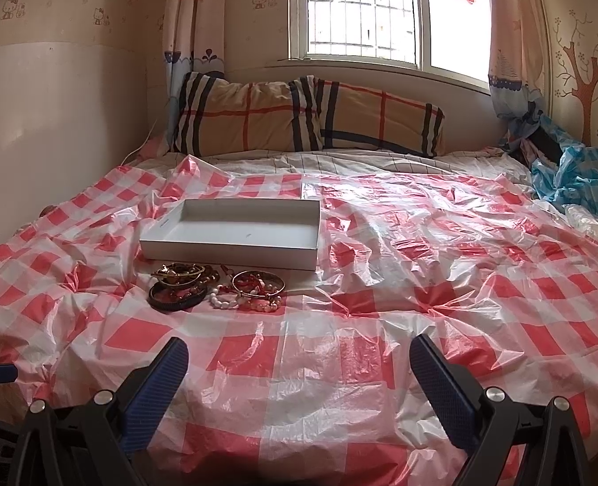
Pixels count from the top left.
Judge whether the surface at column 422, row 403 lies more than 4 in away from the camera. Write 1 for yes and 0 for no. 1
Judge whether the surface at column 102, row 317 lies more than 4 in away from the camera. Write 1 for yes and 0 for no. 1
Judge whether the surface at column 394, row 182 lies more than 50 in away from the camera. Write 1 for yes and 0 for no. 0
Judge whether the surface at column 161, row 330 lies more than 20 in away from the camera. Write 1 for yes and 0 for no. 0
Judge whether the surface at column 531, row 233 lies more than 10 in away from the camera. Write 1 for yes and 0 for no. 1
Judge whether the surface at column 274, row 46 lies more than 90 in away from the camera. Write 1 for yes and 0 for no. 0
